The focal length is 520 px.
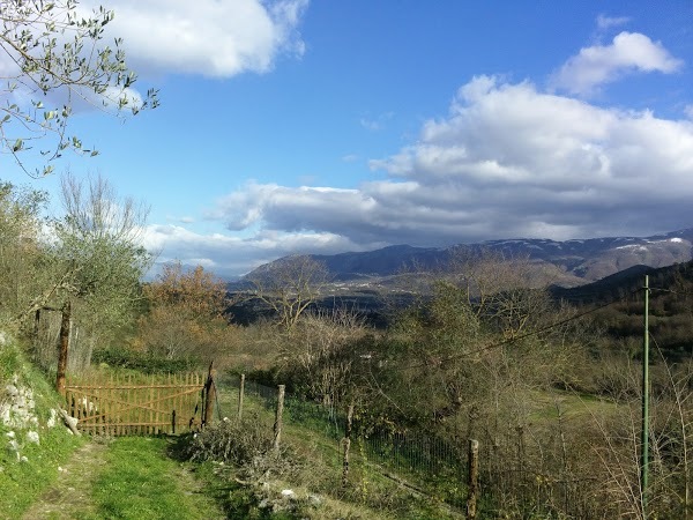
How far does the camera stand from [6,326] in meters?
9.02

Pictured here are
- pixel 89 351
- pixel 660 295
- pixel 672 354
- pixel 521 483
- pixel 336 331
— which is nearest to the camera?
pixel 521 483

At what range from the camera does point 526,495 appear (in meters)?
10.5

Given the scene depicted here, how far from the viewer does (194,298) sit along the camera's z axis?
42812 millimetres

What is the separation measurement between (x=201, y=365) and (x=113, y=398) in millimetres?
14894

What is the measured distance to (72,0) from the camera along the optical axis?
440 centimetres

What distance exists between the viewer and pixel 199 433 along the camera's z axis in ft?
38.5

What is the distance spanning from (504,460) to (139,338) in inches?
1016

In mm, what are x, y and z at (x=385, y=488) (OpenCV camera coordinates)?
(775, 4571, 10508)

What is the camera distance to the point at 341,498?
945 centimetres

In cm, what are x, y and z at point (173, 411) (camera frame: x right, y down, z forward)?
(-450, 396, 1366)

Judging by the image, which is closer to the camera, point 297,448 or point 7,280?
point 297,448

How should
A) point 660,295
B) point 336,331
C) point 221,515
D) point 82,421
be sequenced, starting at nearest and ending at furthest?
point 221,515 → point 82,421 → point 336,331 → point 660,295

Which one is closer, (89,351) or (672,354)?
(89,351)

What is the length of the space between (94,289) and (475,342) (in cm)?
1327

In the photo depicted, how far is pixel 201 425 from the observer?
509 inches

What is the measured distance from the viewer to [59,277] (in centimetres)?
1636

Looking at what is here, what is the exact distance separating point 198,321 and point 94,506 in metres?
30.6

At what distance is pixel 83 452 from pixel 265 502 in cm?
515

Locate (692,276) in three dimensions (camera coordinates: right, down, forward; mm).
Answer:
(33599, 1627, 50938)

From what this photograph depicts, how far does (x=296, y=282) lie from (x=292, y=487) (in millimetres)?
27214

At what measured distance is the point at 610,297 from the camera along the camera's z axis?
63.3 metres
